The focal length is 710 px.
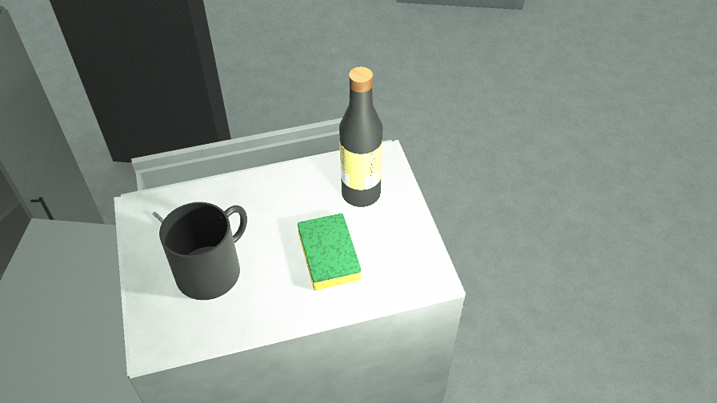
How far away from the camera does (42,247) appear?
164.8 centimetres

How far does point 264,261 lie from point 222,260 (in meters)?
0.096

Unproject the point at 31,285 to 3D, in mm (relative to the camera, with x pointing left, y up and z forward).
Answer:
(724, -185, 1582)

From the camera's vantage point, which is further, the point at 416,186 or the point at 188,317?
the point at 416,186

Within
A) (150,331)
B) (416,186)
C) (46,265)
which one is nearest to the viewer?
(150,331)

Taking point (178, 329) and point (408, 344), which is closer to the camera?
point (178, 329)

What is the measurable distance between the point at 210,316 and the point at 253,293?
0.211 ft

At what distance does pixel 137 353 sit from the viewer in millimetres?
917

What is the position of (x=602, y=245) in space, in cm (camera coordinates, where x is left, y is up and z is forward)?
(-89.4, -16.0, 262.1)

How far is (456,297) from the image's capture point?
0.967 m

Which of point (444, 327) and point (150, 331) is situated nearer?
point (150, 331)

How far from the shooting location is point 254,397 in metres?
1.024

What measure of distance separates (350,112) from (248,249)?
24.9cm

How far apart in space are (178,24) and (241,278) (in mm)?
1560

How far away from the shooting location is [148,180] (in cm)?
134.2

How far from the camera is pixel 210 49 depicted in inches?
99.69

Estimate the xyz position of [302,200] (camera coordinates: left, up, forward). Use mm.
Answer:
(84, 2, 1079)

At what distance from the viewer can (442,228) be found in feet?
8.773

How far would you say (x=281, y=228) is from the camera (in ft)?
3.428

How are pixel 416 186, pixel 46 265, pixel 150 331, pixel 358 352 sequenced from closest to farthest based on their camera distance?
pixel 150 331 → pixel 358 352 → pixel 416 186 → pixel 46 265

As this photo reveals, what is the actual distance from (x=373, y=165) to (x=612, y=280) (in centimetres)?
178.1

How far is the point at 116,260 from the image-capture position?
1.624 meters

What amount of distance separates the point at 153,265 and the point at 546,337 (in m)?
1.693
